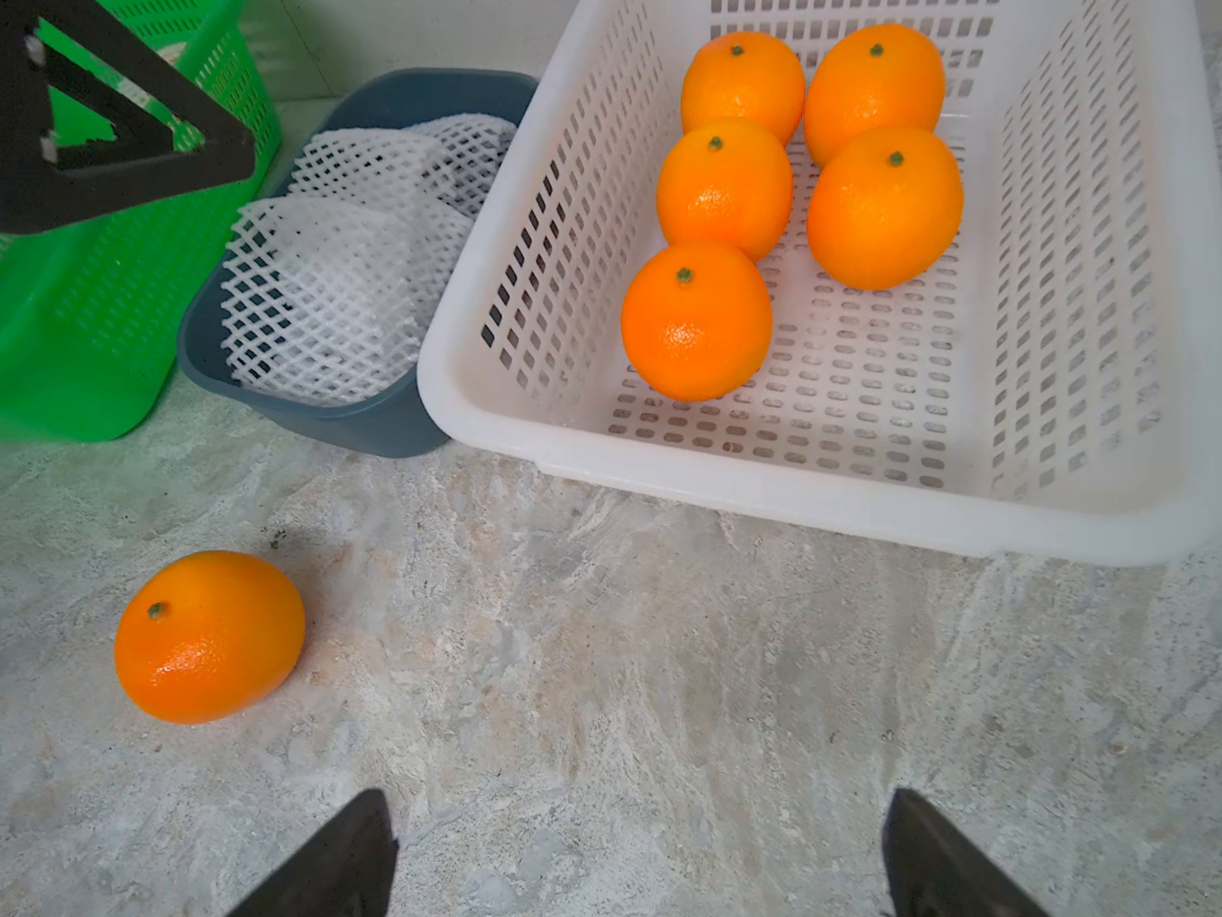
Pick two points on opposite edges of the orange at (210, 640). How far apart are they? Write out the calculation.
Actual size ≈ 7.1 cm
Edges: (172, 563), (243, 706)
Apparent size = √((243 - 172)² + (706 - 563)²) = 160 px
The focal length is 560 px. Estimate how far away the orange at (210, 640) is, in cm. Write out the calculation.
Distance from the camera = focal length · actual size / apparent size = 560 · 7.1 / 160 = 24.9 cm
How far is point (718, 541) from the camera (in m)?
0.281
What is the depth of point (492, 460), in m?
0.323
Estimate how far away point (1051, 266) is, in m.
0.250
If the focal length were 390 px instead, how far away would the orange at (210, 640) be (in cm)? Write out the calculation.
Distance from the camera = focal length · actual size / apparent size = 390 · 7.1 / 160 = 17.3 cm
